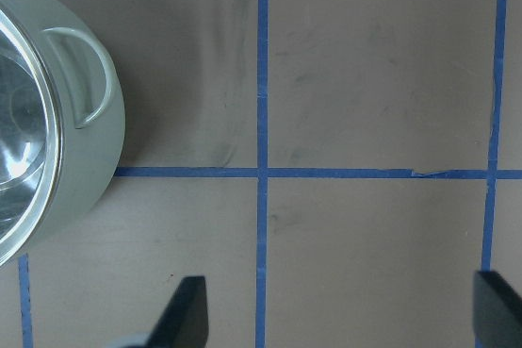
Seen from the wrist camera, the pot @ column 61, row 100 sits off the gripper axis vertically, at 6.0 centimeters up.
The camera is separated from the pot by 29.7 centimeters.
To center on the pot, the arm must translate left.
